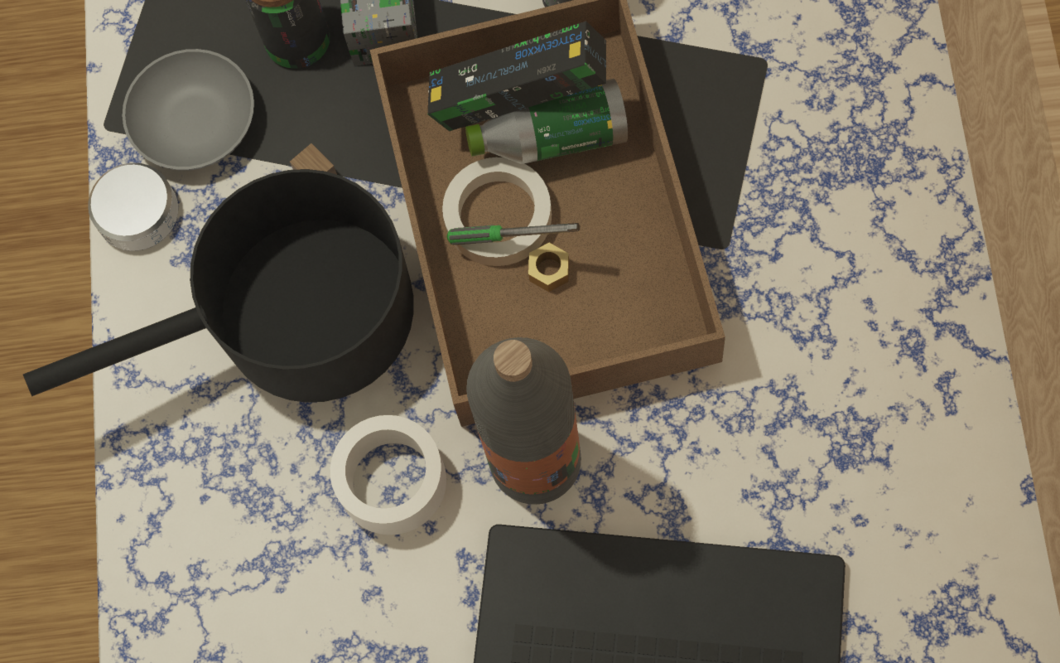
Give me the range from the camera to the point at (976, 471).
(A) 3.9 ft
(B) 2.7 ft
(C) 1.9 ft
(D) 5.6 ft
(D)
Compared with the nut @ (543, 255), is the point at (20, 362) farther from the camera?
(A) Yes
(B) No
(A)
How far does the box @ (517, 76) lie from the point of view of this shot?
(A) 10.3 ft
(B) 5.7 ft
(B)
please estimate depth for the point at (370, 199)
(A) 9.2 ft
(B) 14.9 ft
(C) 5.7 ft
(C)
